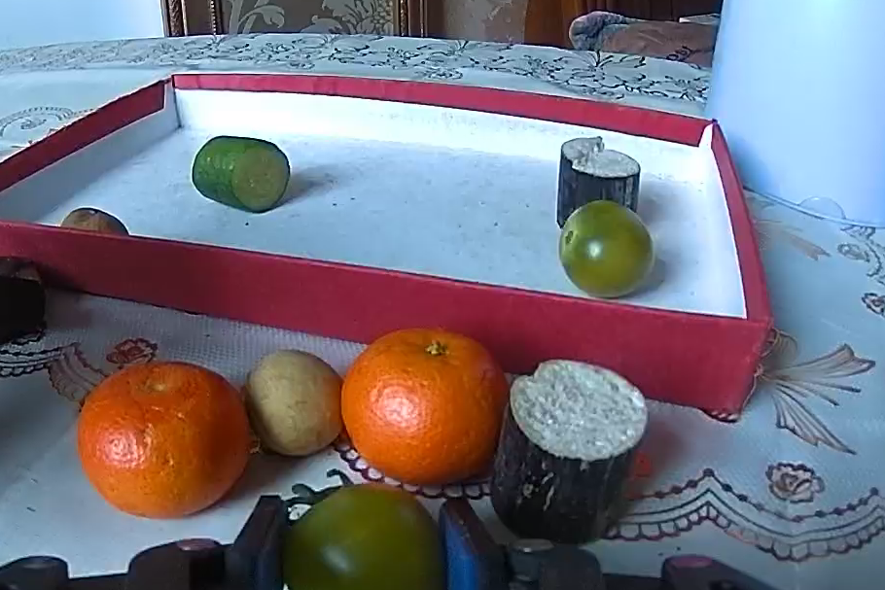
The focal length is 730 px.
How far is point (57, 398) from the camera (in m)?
0.222
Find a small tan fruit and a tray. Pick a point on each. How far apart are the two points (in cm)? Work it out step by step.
Small tan fruit: pixel (293, 402), depth ~ 18.7 cm
Tray: pixel (345, 299), depth ~ 22.3 cm
Gap across the image ~ 3.1 cm
Depth gap = 22.3 - 18.7 = 3.6 cm
Distance = sqrt(gap across the image**2 + depth gap**2) = sqrt(3.1**2 + 3.6**2) = 4.8 cm
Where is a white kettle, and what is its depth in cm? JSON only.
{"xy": [843, 5], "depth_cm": 27.6}
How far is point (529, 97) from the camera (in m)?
0.355
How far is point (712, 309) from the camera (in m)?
0.245
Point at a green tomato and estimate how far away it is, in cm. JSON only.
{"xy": [606, 247], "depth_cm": 23.8}
